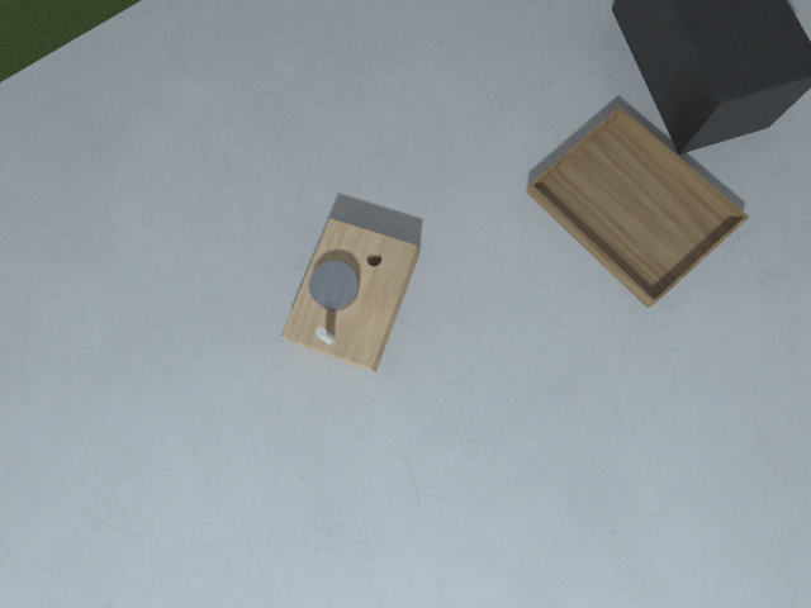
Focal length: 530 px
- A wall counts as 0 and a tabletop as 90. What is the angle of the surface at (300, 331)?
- 90 deg
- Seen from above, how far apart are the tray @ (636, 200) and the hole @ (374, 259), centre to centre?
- 14.7 cm
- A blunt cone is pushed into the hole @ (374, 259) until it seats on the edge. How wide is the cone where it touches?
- 0.8 cm
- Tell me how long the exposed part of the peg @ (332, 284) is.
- 0.7 cm
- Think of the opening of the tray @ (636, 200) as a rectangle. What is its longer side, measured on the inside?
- 9.0 cm
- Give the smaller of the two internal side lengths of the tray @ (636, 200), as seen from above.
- 6.8 cm
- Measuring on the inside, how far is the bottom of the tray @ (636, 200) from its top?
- 0.8 cm
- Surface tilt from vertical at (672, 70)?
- 0 deg
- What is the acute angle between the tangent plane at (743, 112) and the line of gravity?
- 0 deg
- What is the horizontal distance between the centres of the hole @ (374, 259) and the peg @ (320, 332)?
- 4.9 cm
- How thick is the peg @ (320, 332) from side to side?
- 0.5 cm
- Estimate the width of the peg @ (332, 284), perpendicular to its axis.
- 2.6 cm
